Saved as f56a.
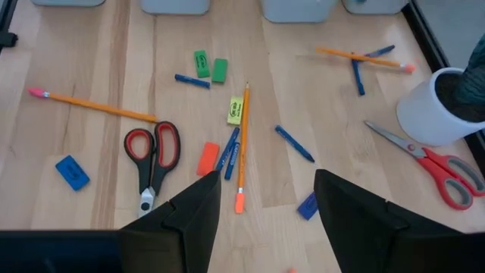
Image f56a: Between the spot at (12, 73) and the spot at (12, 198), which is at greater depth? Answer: the spot at (12, 73)
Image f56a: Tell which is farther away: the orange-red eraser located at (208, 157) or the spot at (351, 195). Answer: the orange-red eraser located at (208, 157)
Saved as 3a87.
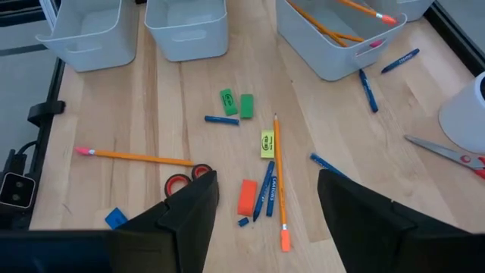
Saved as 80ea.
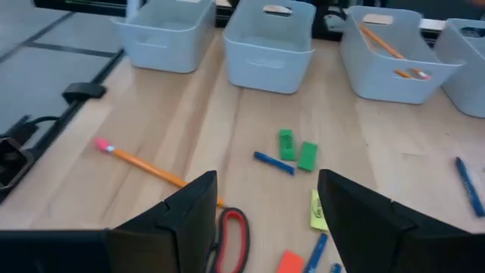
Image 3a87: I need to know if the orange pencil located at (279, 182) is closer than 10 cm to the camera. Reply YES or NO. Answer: NO
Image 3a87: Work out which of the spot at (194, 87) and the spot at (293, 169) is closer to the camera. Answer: the spot at (293, 169)
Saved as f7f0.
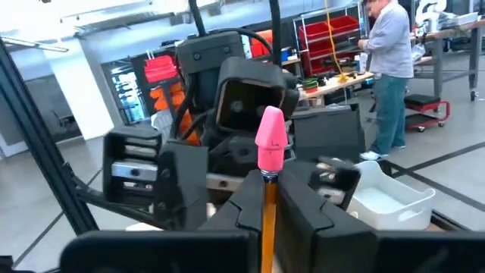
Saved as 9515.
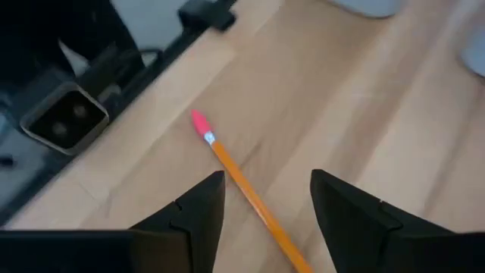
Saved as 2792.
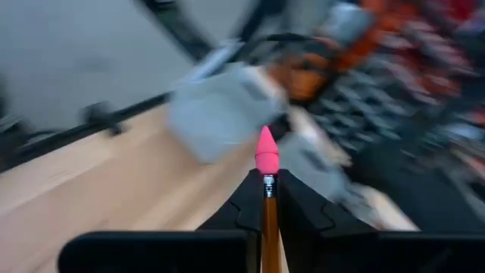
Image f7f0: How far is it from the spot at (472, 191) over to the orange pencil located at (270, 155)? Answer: roughly 233.3 cm
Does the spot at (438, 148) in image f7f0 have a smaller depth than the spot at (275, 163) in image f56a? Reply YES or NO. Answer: NO
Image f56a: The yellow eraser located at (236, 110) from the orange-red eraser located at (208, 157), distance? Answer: roughly 8.4 cm
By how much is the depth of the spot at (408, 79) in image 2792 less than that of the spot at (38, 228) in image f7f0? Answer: 88.8 cm
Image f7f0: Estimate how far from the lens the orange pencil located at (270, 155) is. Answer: roughly 9.7 cm
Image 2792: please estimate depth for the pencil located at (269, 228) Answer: roughly 9.3 cm
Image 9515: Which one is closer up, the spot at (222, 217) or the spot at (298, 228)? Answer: the spot at (222, 217)
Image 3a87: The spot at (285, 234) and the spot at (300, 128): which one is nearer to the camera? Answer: the spot at (285, 234)
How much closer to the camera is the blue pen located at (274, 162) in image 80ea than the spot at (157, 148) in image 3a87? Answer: 7.3 cm
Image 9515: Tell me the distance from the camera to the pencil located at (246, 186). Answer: roughly 16.6 cm
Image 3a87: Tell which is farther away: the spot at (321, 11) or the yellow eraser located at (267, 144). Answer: the spot at (321, 11)
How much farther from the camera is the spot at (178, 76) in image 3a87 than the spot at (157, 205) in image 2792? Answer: 10.9 cm
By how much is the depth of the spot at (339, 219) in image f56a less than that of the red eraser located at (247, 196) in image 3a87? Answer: 25.1 cm
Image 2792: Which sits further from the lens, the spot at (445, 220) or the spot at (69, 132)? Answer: the spot at (445, 220)
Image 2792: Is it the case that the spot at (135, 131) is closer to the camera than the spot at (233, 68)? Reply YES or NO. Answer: YES
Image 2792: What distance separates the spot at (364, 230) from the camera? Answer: roughly 5.5 cm
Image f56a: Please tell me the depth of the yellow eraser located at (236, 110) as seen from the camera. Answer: roughly 37.0 cm
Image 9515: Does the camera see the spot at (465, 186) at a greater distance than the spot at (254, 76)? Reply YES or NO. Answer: NO
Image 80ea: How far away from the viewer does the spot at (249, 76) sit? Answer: roughly 39.1 cm
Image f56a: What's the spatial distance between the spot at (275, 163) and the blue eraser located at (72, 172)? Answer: roughly 26.8 cm
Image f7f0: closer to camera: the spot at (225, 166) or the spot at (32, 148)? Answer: the spot at (225, 166)
